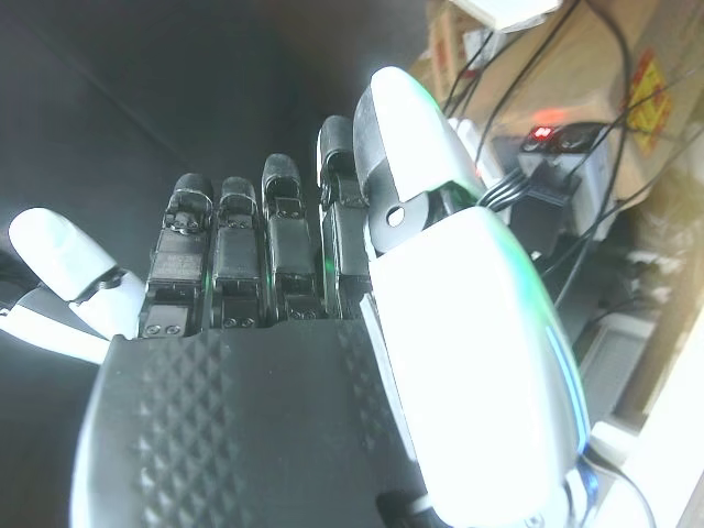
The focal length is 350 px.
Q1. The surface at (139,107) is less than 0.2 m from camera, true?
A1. No.

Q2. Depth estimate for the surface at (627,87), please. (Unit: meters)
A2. 0.385 m.

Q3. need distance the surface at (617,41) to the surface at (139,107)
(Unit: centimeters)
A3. 63.2 cm.

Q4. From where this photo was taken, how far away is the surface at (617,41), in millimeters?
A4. 403 mm.

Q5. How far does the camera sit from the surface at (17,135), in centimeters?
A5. 40.1 cm.

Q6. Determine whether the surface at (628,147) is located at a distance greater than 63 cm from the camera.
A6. No.

